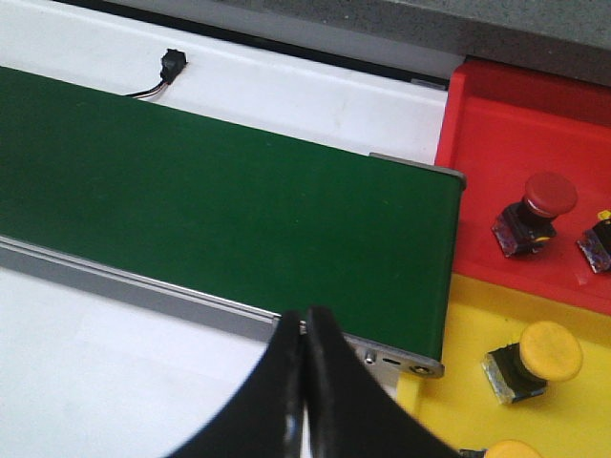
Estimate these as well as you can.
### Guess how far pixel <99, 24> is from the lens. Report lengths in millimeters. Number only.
561

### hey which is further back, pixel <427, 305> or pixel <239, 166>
pixel <239, 166>

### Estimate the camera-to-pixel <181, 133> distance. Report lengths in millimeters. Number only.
381

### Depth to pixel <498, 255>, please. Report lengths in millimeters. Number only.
407

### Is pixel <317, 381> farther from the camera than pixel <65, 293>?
no

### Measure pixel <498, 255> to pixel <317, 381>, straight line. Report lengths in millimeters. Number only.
364

